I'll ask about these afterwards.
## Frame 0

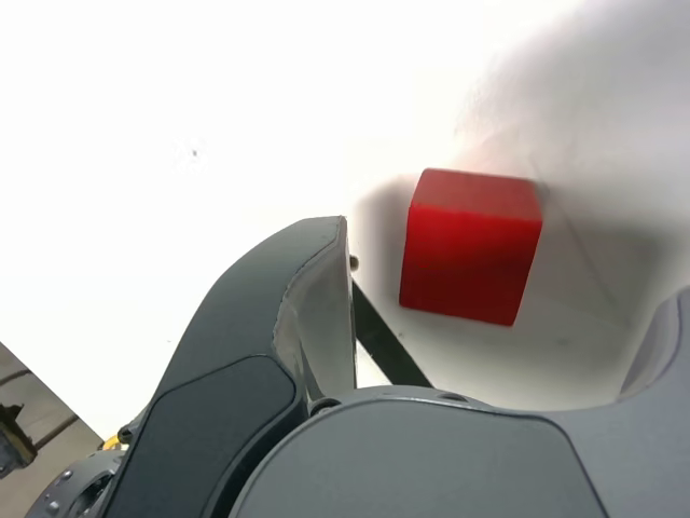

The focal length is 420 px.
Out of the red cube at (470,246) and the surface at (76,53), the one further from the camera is the surface at (76,53).
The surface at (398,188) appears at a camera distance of 17.3 centimetres.
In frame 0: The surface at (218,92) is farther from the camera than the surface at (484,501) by 12.7 centimetres.
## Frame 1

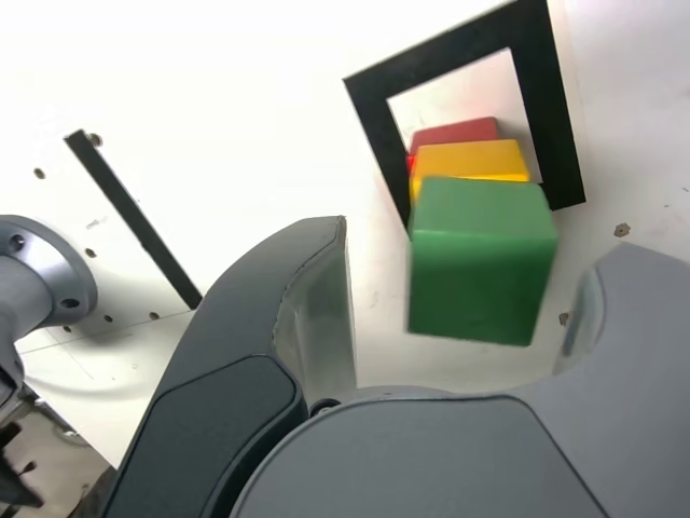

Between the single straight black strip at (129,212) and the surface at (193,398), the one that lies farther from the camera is the single straight black strip at (129,212).
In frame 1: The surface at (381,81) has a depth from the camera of 21.4 centimetres.
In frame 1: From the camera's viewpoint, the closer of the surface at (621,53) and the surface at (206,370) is the surface at (206,370).
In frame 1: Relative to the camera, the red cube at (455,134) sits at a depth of 21.2 centimetres.
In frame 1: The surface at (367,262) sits 27.5 centimetres from the camera.
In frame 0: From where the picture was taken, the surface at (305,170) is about 18.1 centimetres away.
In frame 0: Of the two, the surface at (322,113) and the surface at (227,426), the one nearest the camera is the surface at (227,426).
